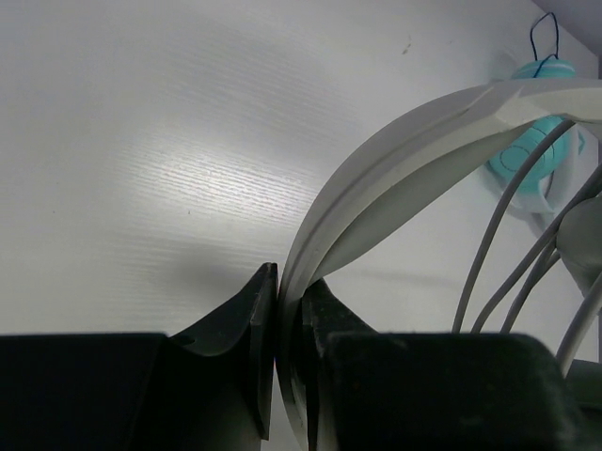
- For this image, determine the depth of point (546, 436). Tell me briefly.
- The depth is 3.0cm.
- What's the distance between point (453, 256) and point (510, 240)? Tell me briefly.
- My estimate is 11.5cm.
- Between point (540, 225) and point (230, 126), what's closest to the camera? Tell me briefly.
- Point (230, 126) is closest.
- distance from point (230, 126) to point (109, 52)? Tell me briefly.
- I'd say 9.5cm.
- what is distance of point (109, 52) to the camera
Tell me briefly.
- I'd estimate 24.9cm.
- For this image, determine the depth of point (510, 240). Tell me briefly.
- It's 47.2cm away.
